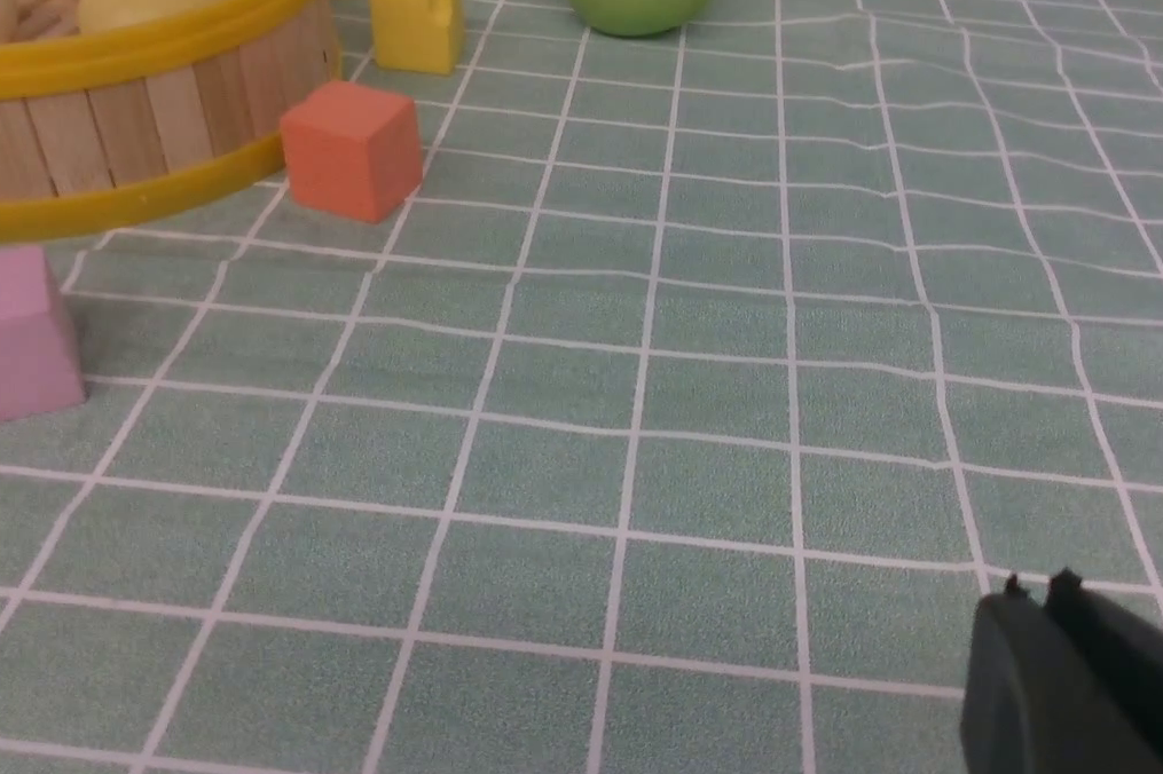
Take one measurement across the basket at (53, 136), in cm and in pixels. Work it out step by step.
Real size ≈ 6.5 cm
Edge pixels: (90, 36), (120, 226)
Apparent size = √((120 - 90)² + (226 - 36)²) = 192 px
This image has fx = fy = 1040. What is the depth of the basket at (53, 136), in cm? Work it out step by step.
Distance from the camera = focal length × real size / apparent size = 1040 × 6.5 / 192 = 35.2 cm
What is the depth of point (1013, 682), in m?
0.09
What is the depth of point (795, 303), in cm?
35.3
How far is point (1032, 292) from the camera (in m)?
0.36
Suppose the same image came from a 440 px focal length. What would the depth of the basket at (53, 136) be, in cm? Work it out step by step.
Distance from the camera = focal length × real size / apparent size = 440 × 6.5 / 192 = 14.9 cm
